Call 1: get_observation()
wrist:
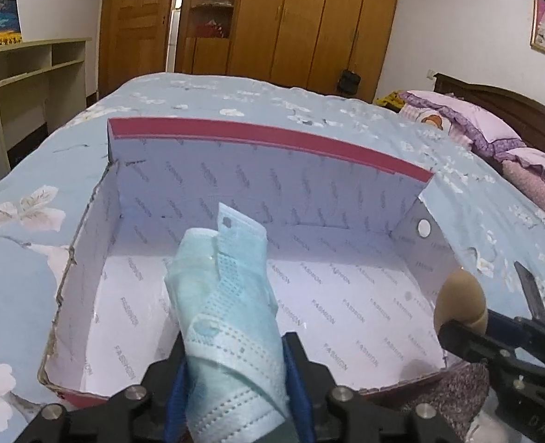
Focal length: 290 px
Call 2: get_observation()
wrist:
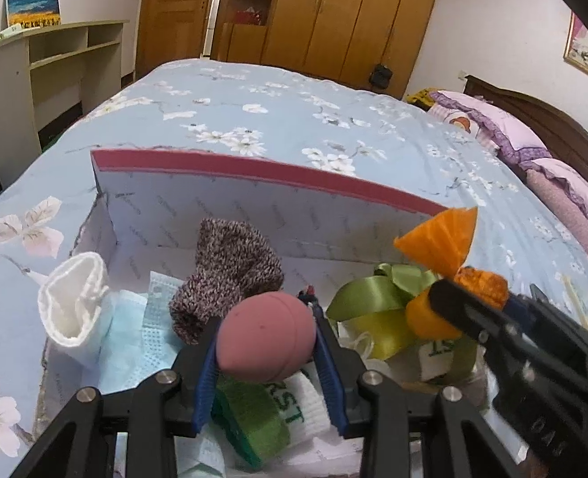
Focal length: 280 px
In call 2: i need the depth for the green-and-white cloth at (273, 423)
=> 111 mm
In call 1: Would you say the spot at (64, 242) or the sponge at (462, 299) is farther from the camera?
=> The spot at (64, 242)
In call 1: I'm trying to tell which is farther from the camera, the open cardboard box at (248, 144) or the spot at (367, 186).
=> The spot at (367, 186)
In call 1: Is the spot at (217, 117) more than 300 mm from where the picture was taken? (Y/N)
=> Y
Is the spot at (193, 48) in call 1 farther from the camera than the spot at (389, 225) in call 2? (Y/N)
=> Y
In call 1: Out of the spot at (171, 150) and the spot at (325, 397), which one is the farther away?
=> The spot at (171, 150)
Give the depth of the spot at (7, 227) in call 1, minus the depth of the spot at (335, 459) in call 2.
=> 41 mm
